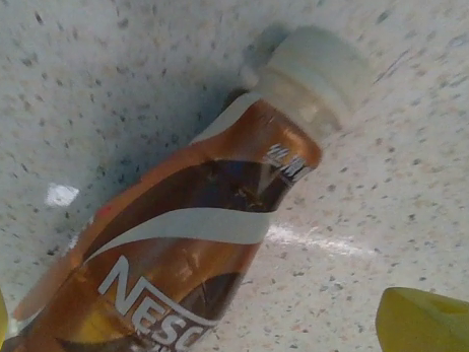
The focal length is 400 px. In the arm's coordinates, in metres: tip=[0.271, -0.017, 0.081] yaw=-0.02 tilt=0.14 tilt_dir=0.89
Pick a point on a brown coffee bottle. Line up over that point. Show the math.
Brown coffee bottle: pixel (184, 264)
Going straight down, the gripper lands at: (183, 261)
Offset right in the picture: about 0.000 m
Offset up in the picture: about -0.001 m
Picture right, in the arm's axes = (cos(yaw), sin(yaw)) = (cos(-0.02), sin(-0.02)) = (1.000, -0.020)
Picture up, in the arm's axes = (-sin(yaw), cos(yaw)) = (0.020, 1.000)
Move = offset right * picture right + offset up * picture up = 0.000 * (1.000, -0.020) + (-0.001) * (0.020, 1.000) = (0.000, -0.001) m
New position = tip + move = (0.271, -0.017) + (0.000, -0.001) = (0.271, -0.018) m
Length of the move = sqrt(0.000^2 + (-0.001)^2) = 0.001 m
Lined up before moving (within 0.02 m)? 0.001 < 0.02, so yes
